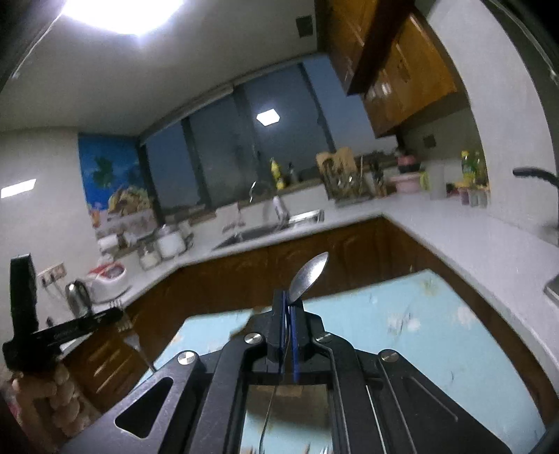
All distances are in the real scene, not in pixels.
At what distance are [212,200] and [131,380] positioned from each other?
5.753 feet

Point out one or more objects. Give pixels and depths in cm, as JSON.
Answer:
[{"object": "spoon", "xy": [309, 274], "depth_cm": 11.4}, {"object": "blue table", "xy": [419, 332], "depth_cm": 32.4}]

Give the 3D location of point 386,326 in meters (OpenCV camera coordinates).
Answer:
(0.209, 0.179, 0.380)

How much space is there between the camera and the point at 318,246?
49.19 inches

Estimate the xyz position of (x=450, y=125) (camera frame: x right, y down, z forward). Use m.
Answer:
(0.951, -0.650, 0.820)

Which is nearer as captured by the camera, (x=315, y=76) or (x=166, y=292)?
(x=166, y=292)

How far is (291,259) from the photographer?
1.300 meters

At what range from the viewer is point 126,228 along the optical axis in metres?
1.702

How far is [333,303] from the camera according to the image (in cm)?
53.4

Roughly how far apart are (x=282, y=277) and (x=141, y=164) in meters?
2.112

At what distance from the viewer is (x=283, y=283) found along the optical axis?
4.449 feet

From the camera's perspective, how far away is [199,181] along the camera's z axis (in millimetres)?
2036

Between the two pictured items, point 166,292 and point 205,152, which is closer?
point 166,292

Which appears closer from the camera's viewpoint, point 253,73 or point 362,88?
point 362,88

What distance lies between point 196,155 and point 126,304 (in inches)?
63.58

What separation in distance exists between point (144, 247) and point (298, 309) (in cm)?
193.3

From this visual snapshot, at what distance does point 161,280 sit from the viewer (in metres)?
1.264

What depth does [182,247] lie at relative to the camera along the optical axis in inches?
71.79
